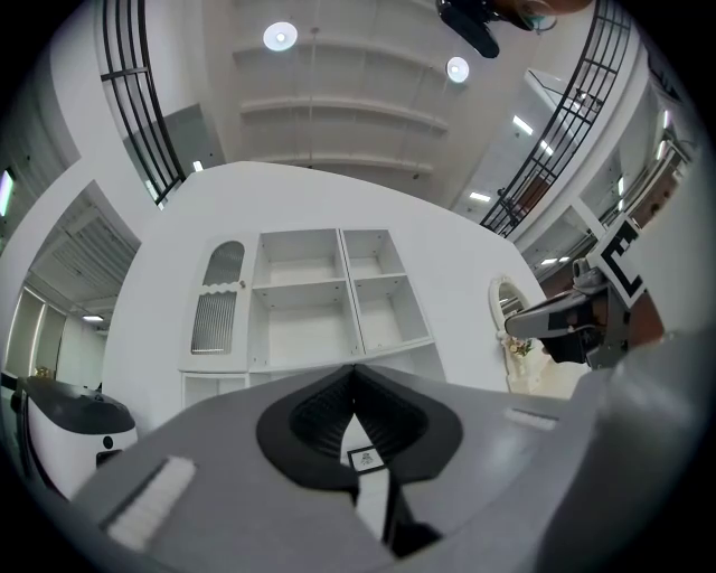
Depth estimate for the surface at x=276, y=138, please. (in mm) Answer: 3168 millimeters
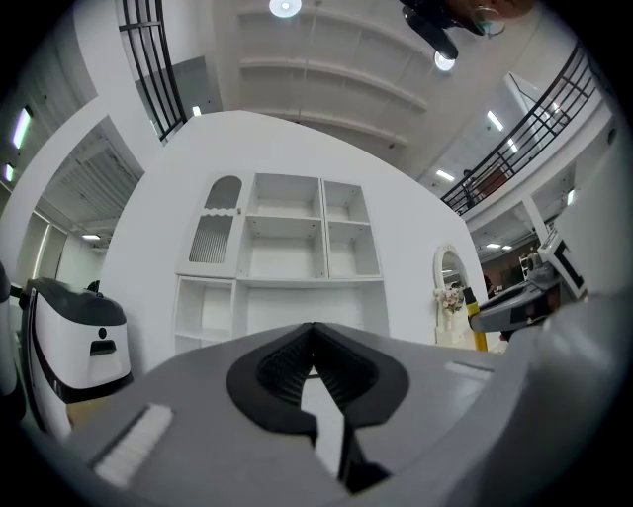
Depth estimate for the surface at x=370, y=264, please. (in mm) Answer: 803 millimeters
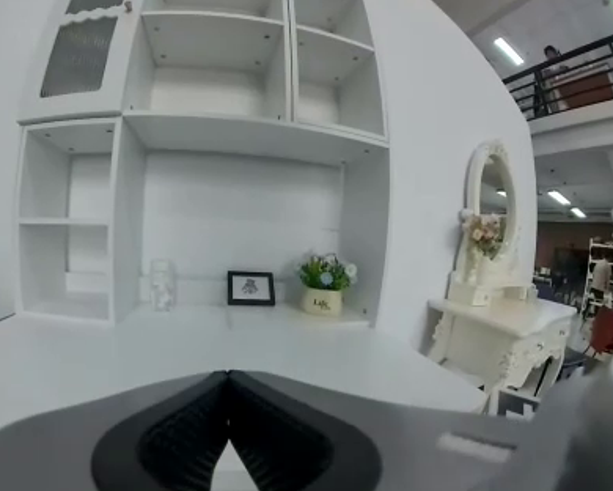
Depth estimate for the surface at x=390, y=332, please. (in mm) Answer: 1047 millimeters
